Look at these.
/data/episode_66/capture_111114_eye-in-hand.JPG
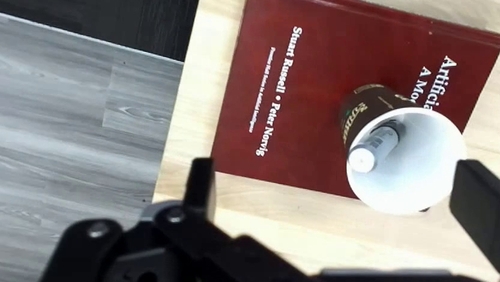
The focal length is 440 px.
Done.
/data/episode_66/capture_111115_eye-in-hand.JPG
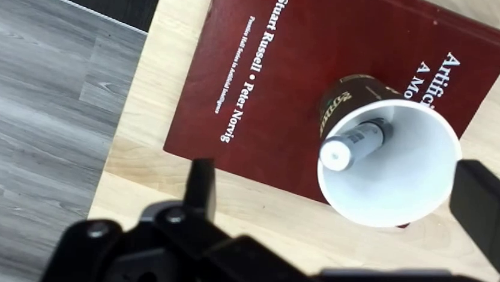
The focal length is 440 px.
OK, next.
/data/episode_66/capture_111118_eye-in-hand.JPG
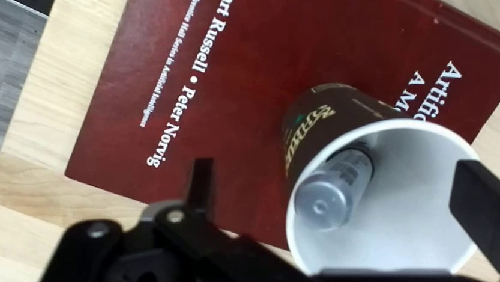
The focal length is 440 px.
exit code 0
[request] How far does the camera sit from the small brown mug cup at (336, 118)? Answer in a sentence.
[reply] The distance between the lens and the small brown mug cup at (336, 118) is 0.7 feet.
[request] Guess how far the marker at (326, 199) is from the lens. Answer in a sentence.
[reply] The marker at (326, 199) appears at a camera distance of 0.5 feet.
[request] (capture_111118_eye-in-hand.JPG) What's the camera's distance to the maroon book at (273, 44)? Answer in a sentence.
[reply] The camera sees the maroon book at (273, 44) at a depth of 0.9 feet.
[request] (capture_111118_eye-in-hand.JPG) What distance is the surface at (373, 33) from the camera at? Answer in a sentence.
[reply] The camera is separated from the surface at (373, 33) by 0.9 feet.
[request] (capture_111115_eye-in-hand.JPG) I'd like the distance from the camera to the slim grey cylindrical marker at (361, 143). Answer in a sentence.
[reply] The distance between the lens and the slim grey cylindrical marker at (361, 143) is 0.9 feet.
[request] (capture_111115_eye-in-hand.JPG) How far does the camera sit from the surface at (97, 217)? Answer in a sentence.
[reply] By my estimate, the surface at (97, 217) is 1.5 feet from the camera.
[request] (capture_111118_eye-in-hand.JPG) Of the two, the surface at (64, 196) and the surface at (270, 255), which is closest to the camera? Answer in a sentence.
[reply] For the surface at (64, 196) versus the surface at (270, 255), closer to the camera is the surface at (270, 255).
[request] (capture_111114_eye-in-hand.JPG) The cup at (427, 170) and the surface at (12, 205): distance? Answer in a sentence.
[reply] As the crow flies, the cup at (427, 170) to the surface at (12, 205) is 4.9 feet.
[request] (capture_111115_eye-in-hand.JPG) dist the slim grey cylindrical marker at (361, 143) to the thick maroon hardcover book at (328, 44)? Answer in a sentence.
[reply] distance from the slim grey cylindrical marker at (361, 143) to the thick maroon hardcover book at (328, 44) is roughly 0.4 feet
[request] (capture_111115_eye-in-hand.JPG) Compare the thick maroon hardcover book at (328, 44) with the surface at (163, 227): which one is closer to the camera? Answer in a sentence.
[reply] Comparing the thick maroon hardcover book at (328, 44) with the surface at (163, 227), the nearer to the camera is the surface at (163, 227).
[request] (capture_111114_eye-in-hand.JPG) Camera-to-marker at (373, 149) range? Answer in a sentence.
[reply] From the lens, the marker at (373, 149) is about 1.0 feet away.
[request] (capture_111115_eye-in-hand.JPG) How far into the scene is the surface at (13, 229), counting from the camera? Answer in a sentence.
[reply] The depth of the surface at (13, 229) is 5.0 feet.
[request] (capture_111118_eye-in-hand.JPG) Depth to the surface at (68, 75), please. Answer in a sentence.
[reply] The surface at (68, 75) sits 1.0 feet from the camera.
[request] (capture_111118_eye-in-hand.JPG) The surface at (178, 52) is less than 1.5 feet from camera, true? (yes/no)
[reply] Yes.
